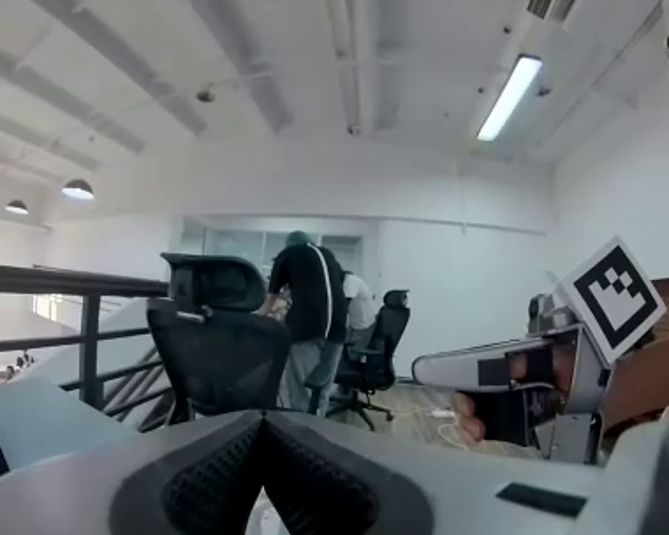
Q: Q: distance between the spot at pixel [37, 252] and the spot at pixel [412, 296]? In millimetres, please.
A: Close to 7756 millimetres.
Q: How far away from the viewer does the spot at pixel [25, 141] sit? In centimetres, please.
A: Somewhere near 228.3 centimetres.
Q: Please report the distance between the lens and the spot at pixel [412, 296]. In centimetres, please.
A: Its depth is about 355.4 centimetres.
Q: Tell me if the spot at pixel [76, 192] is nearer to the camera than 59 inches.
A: nope
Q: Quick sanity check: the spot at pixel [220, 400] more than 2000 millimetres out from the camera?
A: nope
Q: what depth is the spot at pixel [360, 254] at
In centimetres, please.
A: It's roughly 398.3 centimetres from the lens.
